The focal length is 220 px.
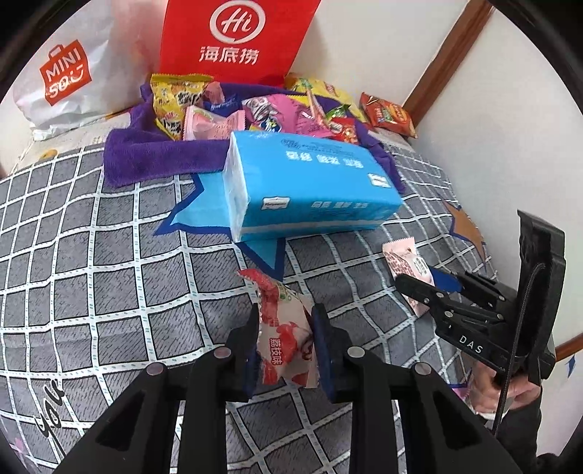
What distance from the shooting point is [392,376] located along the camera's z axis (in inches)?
2.53

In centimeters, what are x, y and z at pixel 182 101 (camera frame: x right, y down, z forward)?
(-10.7, -15.6, 17.1)

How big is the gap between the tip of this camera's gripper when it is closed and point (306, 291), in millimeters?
49

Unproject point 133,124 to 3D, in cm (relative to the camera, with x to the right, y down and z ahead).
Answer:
(-16.8, -14.1, 17.1)

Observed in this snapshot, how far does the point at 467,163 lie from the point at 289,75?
522mm

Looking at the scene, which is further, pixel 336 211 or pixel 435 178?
pixel 435 178

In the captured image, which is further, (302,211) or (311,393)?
(302,211)

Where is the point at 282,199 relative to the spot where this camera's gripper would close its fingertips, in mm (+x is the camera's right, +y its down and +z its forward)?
(-3, -70, 16)

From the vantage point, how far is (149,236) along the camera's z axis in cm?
15.6

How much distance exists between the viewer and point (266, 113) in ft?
0.748

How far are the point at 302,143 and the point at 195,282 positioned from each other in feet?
0.475

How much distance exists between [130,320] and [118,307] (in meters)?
0.014

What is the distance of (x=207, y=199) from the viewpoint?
0.191m

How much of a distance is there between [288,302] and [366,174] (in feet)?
0.472

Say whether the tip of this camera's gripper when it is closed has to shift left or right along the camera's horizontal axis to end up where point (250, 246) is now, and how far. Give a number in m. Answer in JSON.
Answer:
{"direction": "left", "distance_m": 0.030}

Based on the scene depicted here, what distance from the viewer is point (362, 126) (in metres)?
0.312

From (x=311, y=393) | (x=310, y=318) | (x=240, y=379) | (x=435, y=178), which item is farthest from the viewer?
(x=435, y=178)

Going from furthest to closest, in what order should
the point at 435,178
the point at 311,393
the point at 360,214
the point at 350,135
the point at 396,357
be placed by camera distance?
the point at 435,178 > the point at 350,135 > the point at 360,214 > the point at 396,357 > the point at 311,393

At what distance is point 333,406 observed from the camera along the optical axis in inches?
5.16

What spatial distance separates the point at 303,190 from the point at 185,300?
4.40 inches

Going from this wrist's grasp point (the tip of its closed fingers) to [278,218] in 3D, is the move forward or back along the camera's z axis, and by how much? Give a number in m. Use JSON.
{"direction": "forward", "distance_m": 0.033}

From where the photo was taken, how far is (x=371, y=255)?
21.9 centimetres

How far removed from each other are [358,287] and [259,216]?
108mm

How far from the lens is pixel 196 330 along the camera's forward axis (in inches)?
5.18

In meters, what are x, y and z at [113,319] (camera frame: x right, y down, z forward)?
(-0.120, 0.046, 0.115)

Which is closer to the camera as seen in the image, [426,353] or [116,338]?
[116,338]

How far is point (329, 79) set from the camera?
1.389 feet
